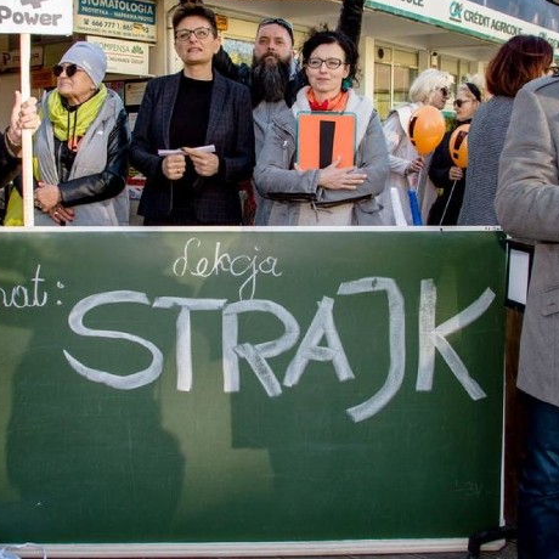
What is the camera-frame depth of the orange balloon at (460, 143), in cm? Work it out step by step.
Edge pixels: (461, 125), (459, 168)
Real span across the view ~ 32.4 cm
Apparent span = sqrt((461 - 459)**2 + (168 - 125)**2) = 43 px
Focal length ~ 740 px
Depth = focal length * real span / apparent span = 740 * 32.4 / 43 = 557.6 cm
